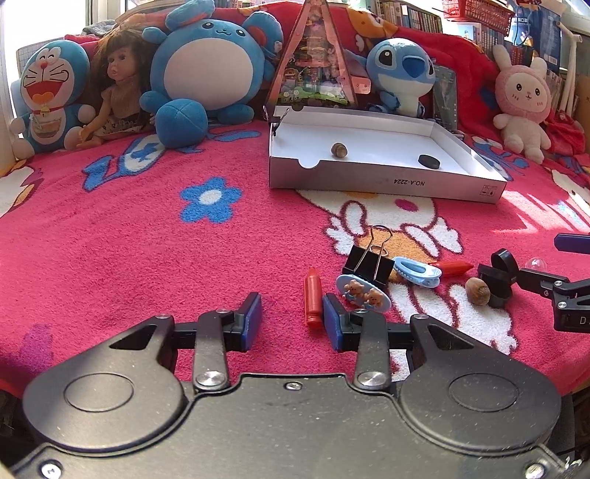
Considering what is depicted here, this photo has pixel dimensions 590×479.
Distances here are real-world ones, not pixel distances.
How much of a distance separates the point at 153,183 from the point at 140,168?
2.01 inches

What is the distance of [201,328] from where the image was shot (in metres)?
0.086

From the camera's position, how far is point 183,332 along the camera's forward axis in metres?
0.092

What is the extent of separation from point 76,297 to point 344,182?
265 mm

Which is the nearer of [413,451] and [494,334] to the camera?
[413,451]

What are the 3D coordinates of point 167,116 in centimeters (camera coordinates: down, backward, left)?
(-15.5, -32.1, 16.9)

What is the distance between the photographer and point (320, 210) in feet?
0.825

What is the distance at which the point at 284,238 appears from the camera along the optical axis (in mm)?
221

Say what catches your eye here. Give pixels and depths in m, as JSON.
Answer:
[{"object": "shallow white box", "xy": [387, 184], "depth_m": 0.273}, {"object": "black disc", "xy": [430, 161], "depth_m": 0.348}, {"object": "black round case", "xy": [503, 261], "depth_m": 0.170}, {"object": "red crayon", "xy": [312, 300], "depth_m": 0.158}, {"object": "nut", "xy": [339, 149], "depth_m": 0.330}, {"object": "blue hair clip", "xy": [419, 271], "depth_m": 0.187}]

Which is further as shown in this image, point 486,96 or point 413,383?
point 486,96

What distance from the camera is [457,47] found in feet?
1.503

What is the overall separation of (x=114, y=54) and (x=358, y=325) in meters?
0.536

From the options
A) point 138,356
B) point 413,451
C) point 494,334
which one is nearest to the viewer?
point 413,451

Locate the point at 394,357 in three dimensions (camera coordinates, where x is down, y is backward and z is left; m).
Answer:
(0.073, -0.140, -0.059)

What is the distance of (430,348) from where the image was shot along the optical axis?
0.070 m

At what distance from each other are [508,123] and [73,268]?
840 millimetres

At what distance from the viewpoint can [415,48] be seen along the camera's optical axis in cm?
39.5

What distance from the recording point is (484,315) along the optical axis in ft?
0.529
